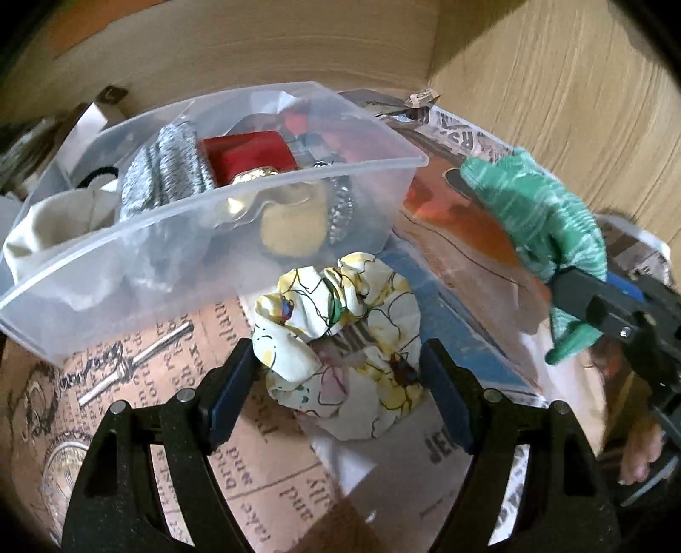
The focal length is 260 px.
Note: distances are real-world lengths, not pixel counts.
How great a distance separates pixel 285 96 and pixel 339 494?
283mm

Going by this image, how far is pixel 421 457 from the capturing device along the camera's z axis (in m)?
0.094

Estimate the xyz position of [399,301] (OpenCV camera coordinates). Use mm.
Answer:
(30, 14, 128)

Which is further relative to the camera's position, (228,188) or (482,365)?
(482,365)

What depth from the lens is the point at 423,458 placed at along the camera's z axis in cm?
9.4

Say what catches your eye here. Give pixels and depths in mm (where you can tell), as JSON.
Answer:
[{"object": "grey knit", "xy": [166, 169], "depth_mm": 105}, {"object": "clear plastic bin", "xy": [221, 221]}, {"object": "white floral scrunchie", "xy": [340, 340], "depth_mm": 130}, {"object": "cream fabric", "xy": [55, 221]}]

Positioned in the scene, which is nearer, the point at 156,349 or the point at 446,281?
the point at 156,349

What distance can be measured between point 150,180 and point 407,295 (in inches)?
5.64

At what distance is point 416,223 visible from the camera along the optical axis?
0.622 feet

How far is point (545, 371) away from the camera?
11.3 centimetres

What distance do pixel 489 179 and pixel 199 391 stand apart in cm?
12.9

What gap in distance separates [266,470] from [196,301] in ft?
0.299

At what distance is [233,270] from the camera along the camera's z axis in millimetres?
118

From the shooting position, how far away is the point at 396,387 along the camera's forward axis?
109 mm

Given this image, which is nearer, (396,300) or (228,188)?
(228,188)

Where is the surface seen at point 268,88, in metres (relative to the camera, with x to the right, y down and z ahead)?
(-0.062, -0.161, 0.178)

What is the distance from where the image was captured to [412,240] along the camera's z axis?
0.177 m

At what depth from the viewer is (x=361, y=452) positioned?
0.312ft
